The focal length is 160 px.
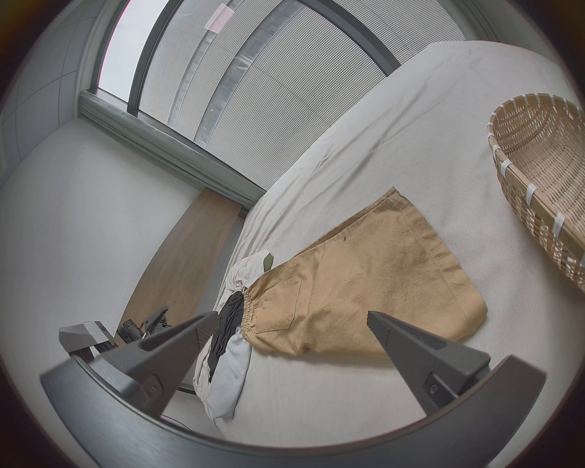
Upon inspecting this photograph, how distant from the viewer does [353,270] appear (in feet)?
0.734

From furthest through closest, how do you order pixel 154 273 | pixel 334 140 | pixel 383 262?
pixel 154 273 > pixel 334 140 > pixel 383 262

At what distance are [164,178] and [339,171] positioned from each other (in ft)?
4.955

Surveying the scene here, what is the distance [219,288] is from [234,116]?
125.3cm

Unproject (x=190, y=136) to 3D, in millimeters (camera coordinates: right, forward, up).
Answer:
(-885, 1091, 859)

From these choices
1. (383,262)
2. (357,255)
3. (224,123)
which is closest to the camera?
(383,262)

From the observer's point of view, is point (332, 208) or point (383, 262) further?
point (332, 208)

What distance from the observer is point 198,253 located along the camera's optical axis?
39.62 inches

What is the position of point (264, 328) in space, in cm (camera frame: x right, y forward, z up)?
(-5.9, 30.8, -20.1)

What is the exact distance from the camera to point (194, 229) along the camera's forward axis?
1067 mm

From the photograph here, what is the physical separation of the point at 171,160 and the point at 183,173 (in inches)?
6.33

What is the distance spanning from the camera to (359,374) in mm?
157

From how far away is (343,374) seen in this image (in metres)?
0.174

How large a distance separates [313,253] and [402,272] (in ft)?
0.676

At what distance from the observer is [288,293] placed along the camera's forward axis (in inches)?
13.39

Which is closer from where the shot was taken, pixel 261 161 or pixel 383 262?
pixel 383 262

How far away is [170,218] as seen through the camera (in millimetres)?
1046

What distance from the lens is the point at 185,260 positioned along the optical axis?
926 mm

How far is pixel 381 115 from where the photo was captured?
1.380 feet

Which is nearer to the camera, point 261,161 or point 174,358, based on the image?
point 174,358

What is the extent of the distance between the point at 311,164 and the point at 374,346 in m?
0.753

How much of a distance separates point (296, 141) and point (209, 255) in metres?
1.050

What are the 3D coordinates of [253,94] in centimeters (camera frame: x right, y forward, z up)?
(-27.2, 85.6, 97.8)
